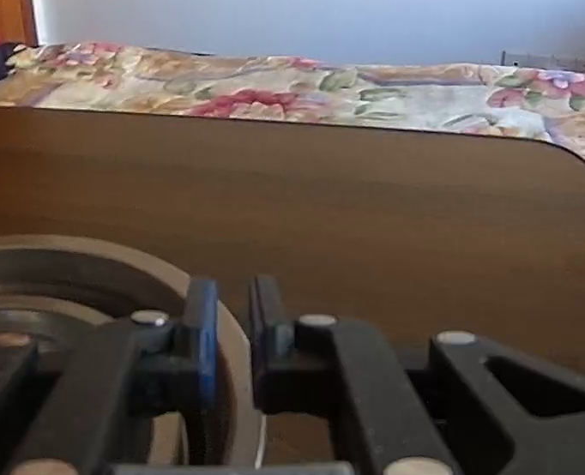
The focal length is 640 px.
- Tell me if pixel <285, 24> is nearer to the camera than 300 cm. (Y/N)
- Y.
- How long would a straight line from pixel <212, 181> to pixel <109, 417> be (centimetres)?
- Roughly 31.0 cm.
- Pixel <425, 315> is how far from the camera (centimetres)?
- Roughly 27.3 cm.
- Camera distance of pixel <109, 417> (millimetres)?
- Roughly 71 mm.
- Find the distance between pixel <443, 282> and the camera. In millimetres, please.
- Roughly 292 mm.
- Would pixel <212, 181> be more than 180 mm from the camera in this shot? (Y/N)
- Y.
